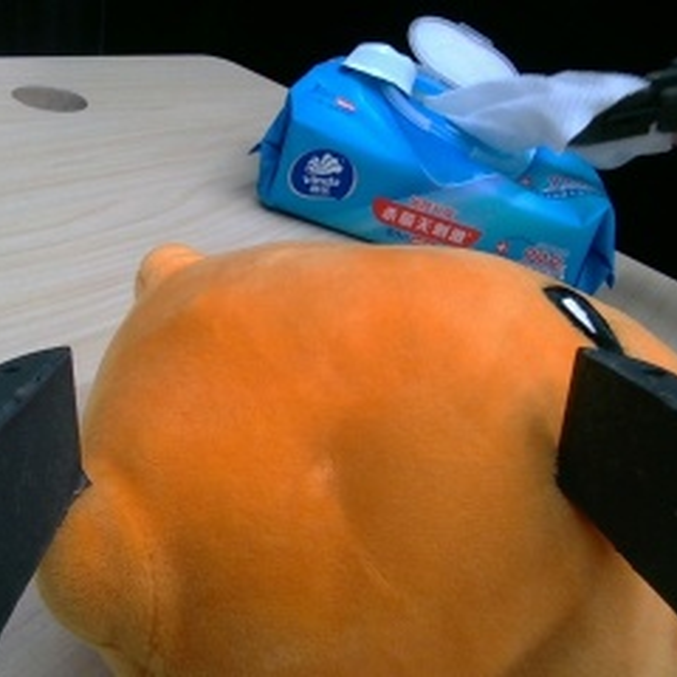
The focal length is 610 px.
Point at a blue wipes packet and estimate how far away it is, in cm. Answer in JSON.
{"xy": [376, 170], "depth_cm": 33.0}
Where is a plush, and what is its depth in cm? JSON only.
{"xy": [325, 528], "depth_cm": 9.0}
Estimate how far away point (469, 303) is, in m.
0.100
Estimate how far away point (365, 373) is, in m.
0.096
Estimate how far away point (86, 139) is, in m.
0.382
